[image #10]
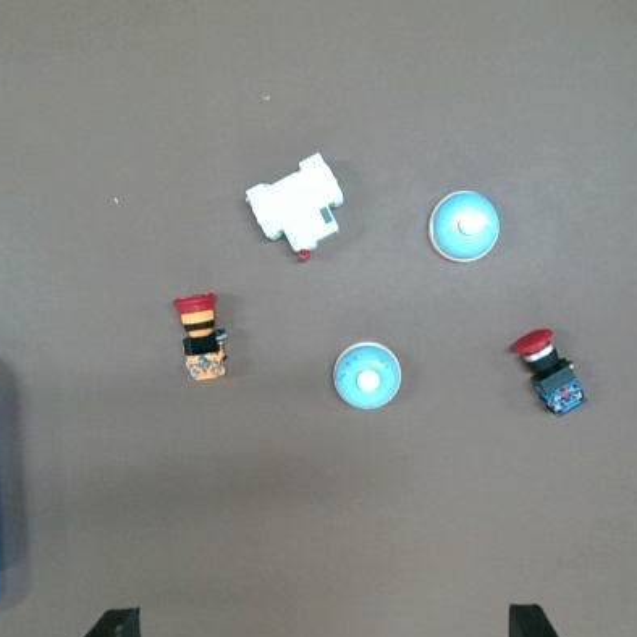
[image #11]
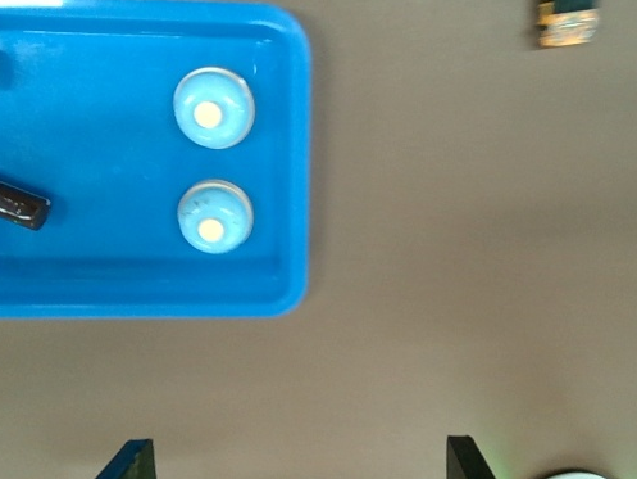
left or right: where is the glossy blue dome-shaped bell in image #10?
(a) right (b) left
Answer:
a
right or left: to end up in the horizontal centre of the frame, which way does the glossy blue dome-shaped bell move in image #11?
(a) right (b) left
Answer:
a
